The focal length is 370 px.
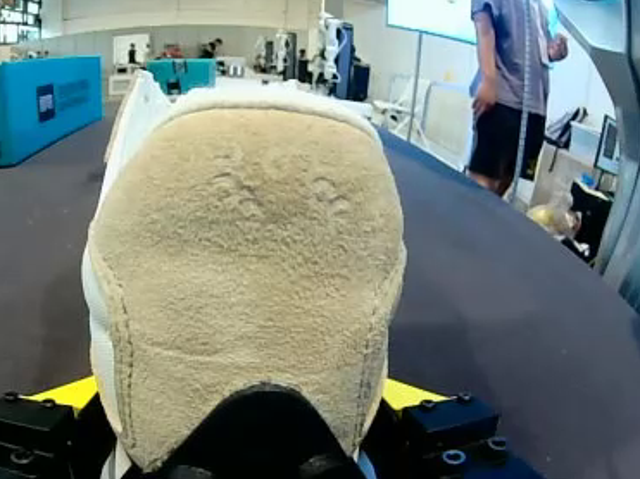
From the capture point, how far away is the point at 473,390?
15.9 centimetres

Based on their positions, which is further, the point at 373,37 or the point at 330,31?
the point at 373,37

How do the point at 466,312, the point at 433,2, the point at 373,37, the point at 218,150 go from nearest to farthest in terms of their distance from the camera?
the point at 218,150 → the point at 466,312 → the point at 433,2 → the point at 373,37

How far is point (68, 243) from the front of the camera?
210mm

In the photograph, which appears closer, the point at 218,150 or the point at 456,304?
the point at 218,150

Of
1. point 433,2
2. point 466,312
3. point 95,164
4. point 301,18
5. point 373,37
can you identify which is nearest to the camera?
point 466,312

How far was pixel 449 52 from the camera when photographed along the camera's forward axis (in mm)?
3286

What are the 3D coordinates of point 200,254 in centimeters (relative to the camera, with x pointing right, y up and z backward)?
(-2.2, -0.3, -6.5)

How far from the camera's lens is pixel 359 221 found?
75 millimetres

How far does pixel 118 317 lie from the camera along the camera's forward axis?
0.205 ft

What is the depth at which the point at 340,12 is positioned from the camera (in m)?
4.613

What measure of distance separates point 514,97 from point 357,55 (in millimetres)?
3705

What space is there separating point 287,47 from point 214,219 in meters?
5.779

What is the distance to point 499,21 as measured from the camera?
1240mm

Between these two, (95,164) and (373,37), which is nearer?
(95,164)

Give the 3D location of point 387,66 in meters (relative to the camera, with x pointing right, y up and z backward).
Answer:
(0.971, 2.231, -4.360)

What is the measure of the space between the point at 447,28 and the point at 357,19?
358.3 cm

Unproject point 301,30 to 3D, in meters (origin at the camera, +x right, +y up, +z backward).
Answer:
(-0.160, 3.477, -5.379)

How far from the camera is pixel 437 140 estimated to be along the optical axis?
3.848 m

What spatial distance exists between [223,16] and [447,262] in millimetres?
6272

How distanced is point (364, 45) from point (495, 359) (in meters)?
5.230

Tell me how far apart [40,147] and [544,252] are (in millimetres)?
651

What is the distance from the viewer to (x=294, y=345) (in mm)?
68
